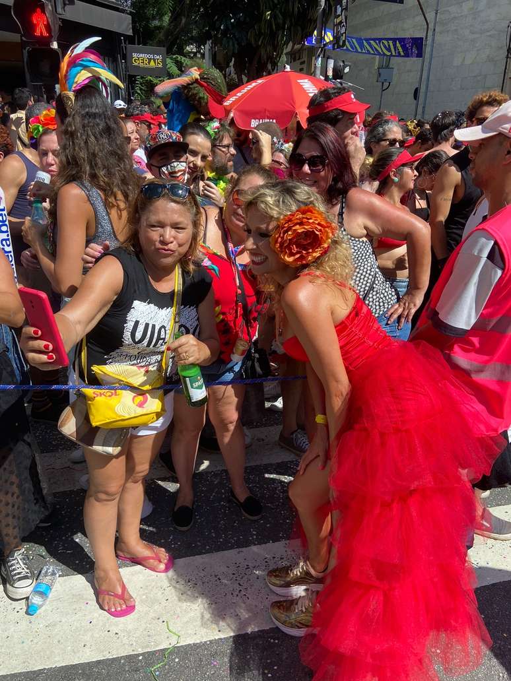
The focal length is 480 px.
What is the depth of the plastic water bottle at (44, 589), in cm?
234.2
